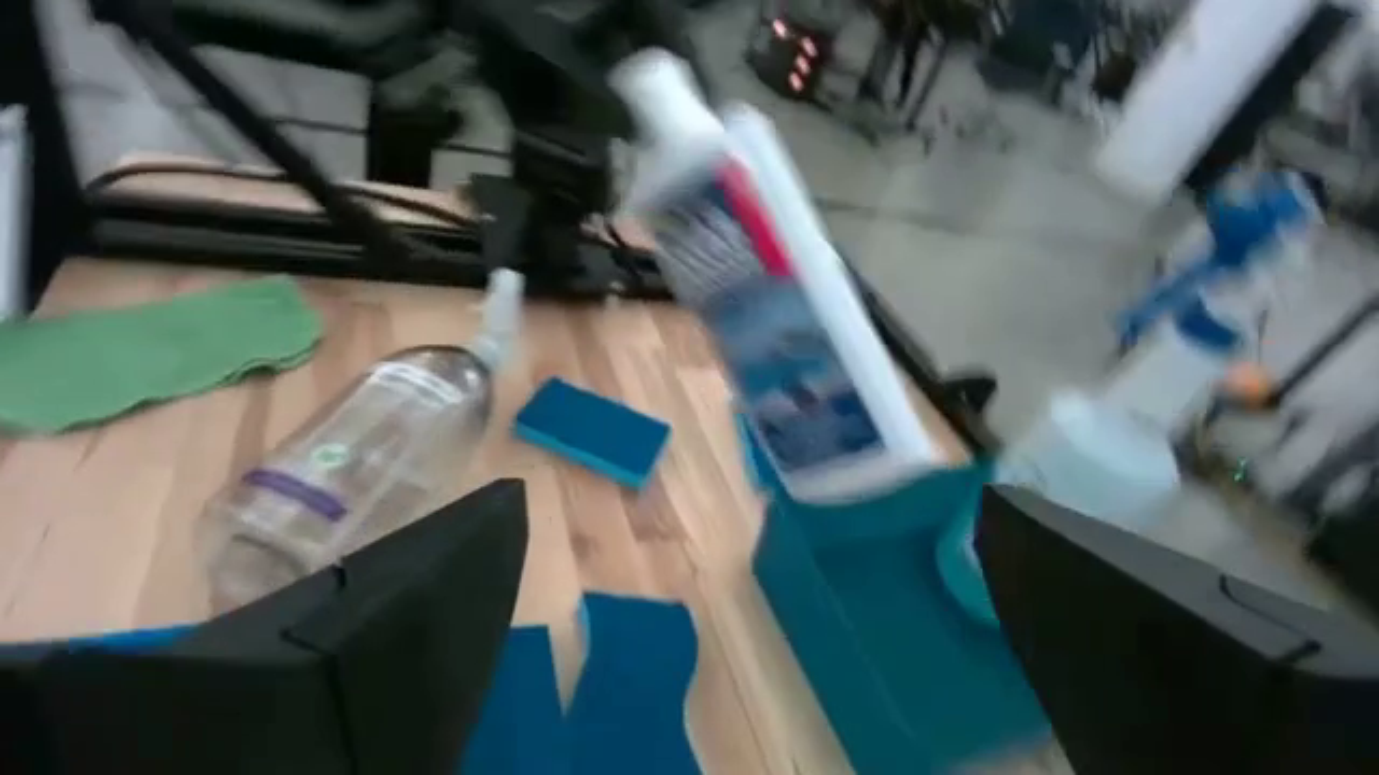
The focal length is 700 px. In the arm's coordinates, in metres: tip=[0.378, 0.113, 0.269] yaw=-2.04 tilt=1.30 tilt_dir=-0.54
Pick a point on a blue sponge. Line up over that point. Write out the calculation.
Blue sponge: pixel (576, 423)
Where the gripper would land: below the picture
Gap right in the picture: about -0.029 m
Gap up in the picture: about 0.327 m
Picture right, in the arm's axes = (cos(yaw), sin(yaw)) = (cos(-2.04), sin(-2.04)) = (-0.452, -0.892)
Picture up, in the arm's axes = (-sin(yaw), cos(yaw)) = (0.892, -0.452)
Move = gap right * picture right + gap up * picture up = -0.029 * (-0.452, -0.892) + 0.327 * (0.892, -0.452) = (0.305, -0.122) m
Goal = tip + move = (0.378, 0.113) + (0.305, -0.122) = (0.683, -0.009) m
Distance to move = sqrt(0.305^2 + (-0.122)^2) = 0.328 m
Already lined up (within 0.02 m)? 0.328 >= 0.02, so no
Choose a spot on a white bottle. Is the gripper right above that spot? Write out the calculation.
White bottle: pixel (755, 270)
Where the gripper would land: below the picture
Gap right in the picture: about 0.022 m
Gap up in the picture: about 0.155 m
Picture right, in the arm's axes = (cos(yaw), sin(yaw)) = (cos(-2.04), sin(-2.04)) = (-0.452, -0.892)
Picture up, in the arm's axes = (-sin(yaw), cos(yaw)) = (0.892, -0.452)
Move = gap right * picture right + gap up * picture up = 0.022 * (-0.452, -0.892) + 0.155 * (0.892, -0.452) = (0.128, -0.090) m
Goal = tip + move = (0.378, 0.113) + (0.128, -0.090) = (0.506, 0.023) m
Distance to move = sqrt(0.128^2 + (-0.090)^2) = 0.156 m
Lined up (within 0.02 m)? 0.156 >= 0.02, so no
